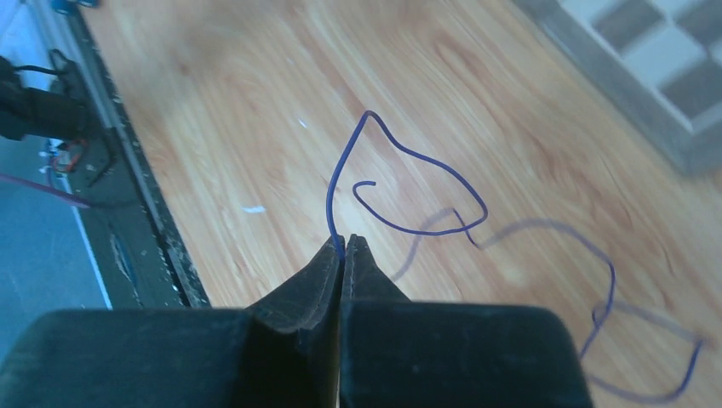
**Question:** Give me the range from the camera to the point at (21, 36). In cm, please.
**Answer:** Roughly 62.8 cm.

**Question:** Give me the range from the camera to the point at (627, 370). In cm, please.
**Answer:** Roughly 24.6 cm.

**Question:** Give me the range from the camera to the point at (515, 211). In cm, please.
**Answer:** Roughly 28.1 cm.

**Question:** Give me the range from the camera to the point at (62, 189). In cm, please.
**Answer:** Roughly 54.8 cm.

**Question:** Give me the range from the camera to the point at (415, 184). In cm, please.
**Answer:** Roughly 31.7 cm.

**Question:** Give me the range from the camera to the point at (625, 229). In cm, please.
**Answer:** Roughly 25.0 cm.

